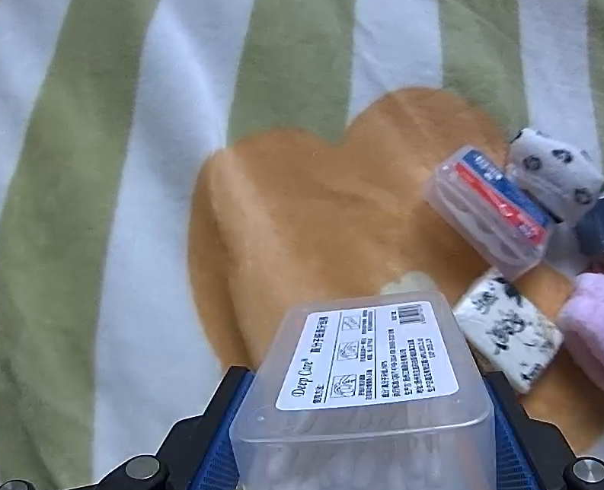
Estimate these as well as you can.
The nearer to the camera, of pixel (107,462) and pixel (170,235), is pixel (107,462).
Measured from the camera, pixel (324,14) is 30.0 centimeters away.
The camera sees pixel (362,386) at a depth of 10.1 centimeters.
